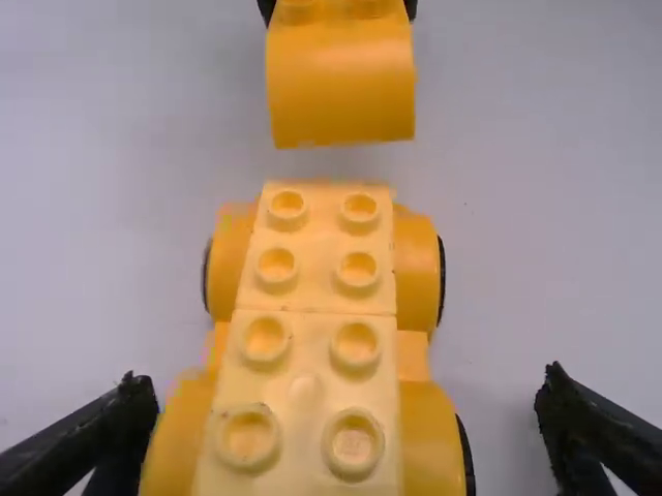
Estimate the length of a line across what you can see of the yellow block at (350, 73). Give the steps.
Actual size ≈ 3.4 cm
Edges: (266, 73), (415, 73)
Size in the image = 415 − 266 = 149 px
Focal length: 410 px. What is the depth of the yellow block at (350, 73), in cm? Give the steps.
Depth = focal length × actual size / size in the image = 410 × 3.4 / 149 = 9.4 cm
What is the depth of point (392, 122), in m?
0.097
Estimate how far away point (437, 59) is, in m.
0.214
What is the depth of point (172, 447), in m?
0.071
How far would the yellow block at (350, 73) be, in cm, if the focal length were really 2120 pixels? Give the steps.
Depth = focal length × actual size / size in the image = 2120 × 3.4 / 149 = 48.4 cm
